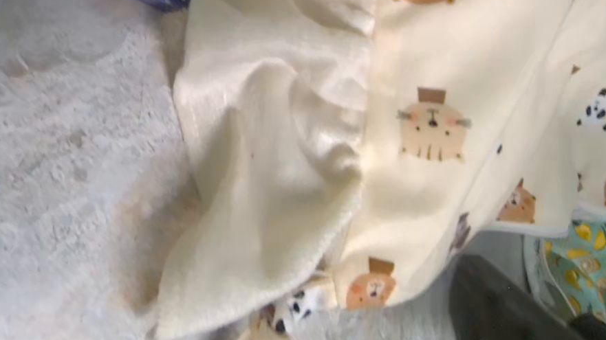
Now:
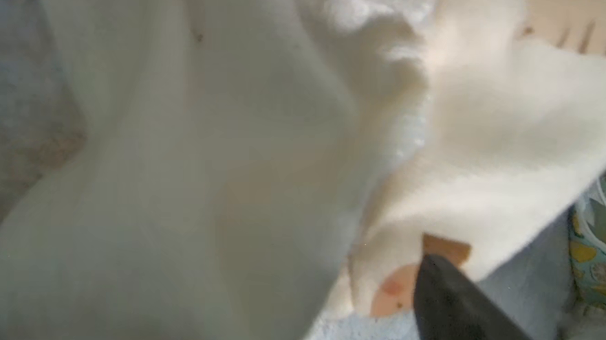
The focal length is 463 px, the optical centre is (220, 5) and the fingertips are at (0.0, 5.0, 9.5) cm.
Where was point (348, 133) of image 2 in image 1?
[325, 201]
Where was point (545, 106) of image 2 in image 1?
[418, 186]
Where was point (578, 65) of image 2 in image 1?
[428, 165]
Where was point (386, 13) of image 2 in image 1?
[339, 142]
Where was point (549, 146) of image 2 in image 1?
[422, 206]
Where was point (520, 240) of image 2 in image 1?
[418, 262]
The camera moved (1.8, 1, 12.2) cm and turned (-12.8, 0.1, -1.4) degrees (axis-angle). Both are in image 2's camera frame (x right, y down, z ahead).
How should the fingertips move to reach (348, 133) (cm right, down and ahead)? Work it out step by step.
Same point in image 1: (325, 201)
Lens distortion: small, but non-square pixels can throw off triangulation
Estimated depth ≈ 8.7 cm
Right of the camera = (x − centre x) × depth ÷ focal length = (348 − 220) × 8.7 ÷ 463 = 2.4 cm
Down from the camera = (y − centre y) × depth ÷ focal length = (133 − 5) × 8.7 ÷ 463 = 2.4 cm
From the fingertips = (right, down, depth) − fingertips = (2.4, 2.4, 8.7) − (0.0, 5.0, 9.5) = (2.4, -2.6, -0.8) cm
Is that point where the fingertips would close? no
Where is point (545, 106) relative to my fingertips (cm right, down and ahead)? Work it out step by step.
Same point in image 1: (418, 186)
Lens distortion: small
Corrected for the turn = (418, 186) rotated by (12.8, -0.1, 1.4) degrees = (402, 79)
Parallax in x = 402 − 545 = -143 px
Pixels from centre = 402 − 220 = 182 px
Depth = (focal length × move right − pixels from centre × move ahead) ÷ parallax = (463 × 1.8 − 182 × 12.2) ÷ (-143) = (833.4 − 2220.4) ÷ (-143) = -1387 ÷ (-143) = 9.7 cm
Right of the camera = (x − centre x) × depth ÷ focal length = (545 − 220) × 9.7 ÷ 463 = 6.8 cm
Down from the camera = (y − centre y) × depth ÷ focal length = (106 − 5) × 9.7 ÷ 463 = 2.1 cm
From the fingertips = (right, down, depth) − fingertips = (6.8, 2.1, 9.7) − (0.0, 5.0, 9.5) = (6.8, -2.9, 0.2) cm
Is that point where the fingertips would close? no
